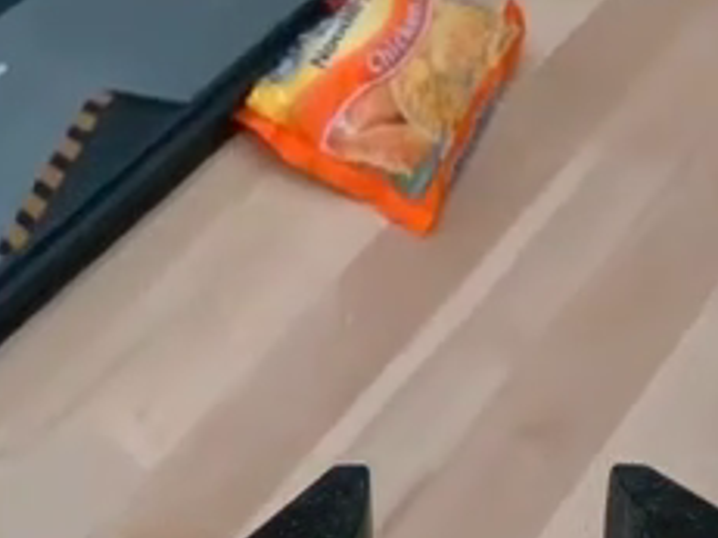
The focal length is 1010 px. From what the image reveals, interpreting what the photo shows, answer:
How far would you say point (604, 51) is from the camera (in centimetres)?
54.0

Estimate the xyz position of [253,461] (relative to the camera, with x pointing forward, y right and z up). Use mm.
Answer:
(408, -43, -79)

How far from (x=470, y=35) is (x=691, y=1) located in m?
0.142

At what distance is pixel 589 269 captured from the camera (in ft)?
1.499

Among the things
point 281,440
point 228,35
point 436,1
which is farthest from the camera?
point 228,35

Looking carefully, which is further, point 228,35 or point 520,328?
point 228,35

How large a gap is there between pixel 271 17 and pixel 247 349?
1.496 m

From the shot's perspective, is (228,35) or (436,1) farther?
(228,35)

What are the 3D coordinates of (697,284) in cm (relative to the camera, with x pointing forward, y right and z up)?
(44.7, 15.2, -0.7)

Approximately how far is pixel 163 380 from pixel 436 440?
0.121m

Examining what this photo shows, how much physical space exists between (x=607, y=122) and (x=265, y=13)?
4.699 feet

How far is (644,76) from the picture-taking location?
527 mm

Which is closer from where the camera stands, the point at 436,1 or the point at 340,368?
the point at 340,368

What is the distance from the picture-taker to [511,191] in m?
0.486

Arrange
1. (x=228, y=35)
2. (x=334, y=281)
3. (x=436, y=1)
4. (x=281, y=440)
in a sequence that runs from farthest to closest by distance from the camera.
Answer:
1. (x=228, y=35)
2. (x=436, y=1)
3. (x=334, y=281)
4. (x=281, y=440)

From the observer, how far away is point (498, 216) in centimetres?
47.7

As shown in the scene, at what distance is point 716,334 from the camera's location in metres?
0.432

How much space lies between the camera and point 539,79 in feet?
1.740

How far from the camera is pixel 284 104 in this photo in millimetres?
488

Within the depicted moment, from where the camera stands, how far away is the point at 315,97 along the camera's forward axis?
0.484 meters

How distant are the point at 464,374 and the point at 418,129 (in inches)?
4.94

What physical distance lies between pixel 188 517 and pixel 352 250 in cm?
14.6

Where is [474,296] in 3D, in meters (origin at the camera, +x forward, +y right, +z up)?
(0.451, 0.052, -0.013)
